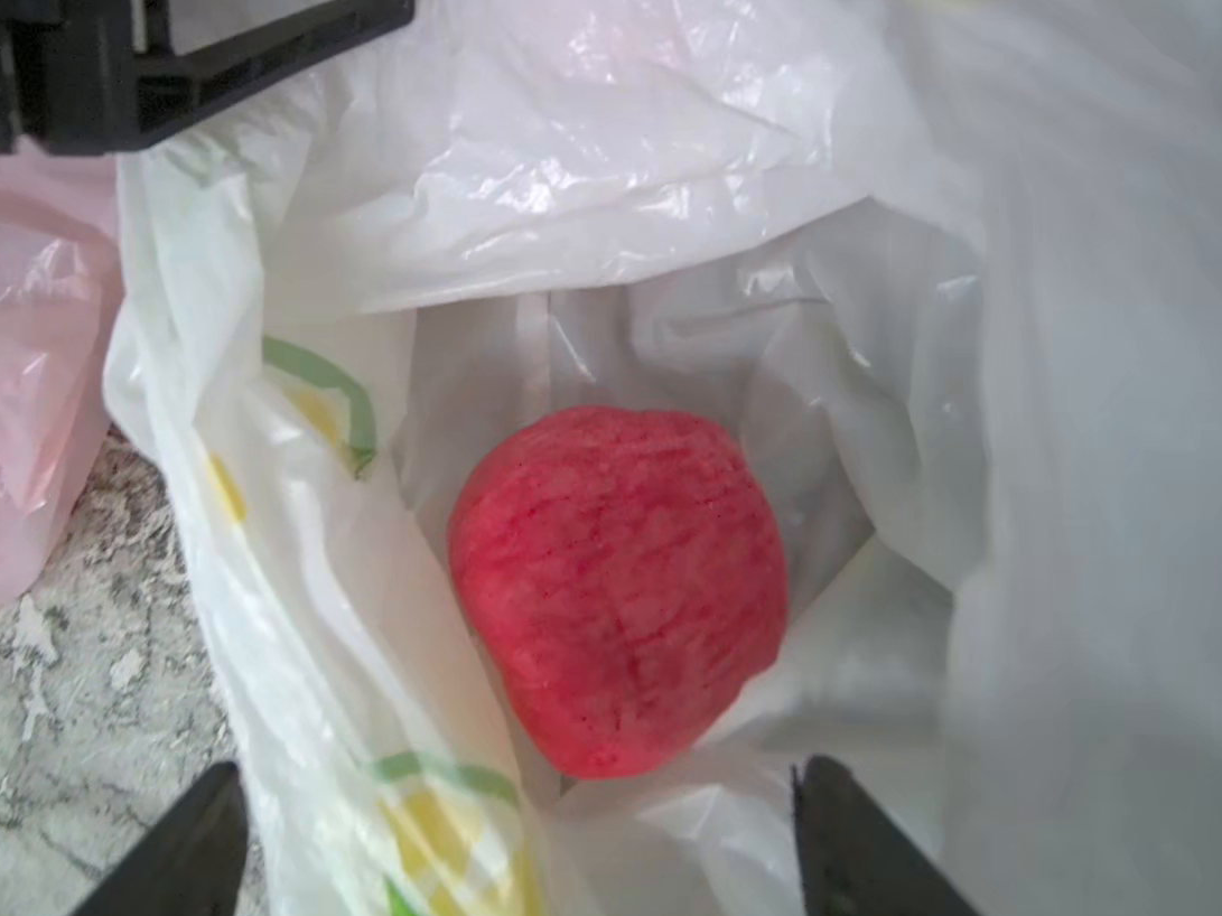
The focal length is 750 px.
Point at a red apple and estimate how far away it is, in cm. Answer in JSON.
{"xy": [622, 591], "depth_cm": 14.8}
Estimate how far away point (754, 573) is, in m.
0.154
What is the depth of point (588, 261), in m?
0.163
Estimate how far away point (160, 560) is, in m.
0.264
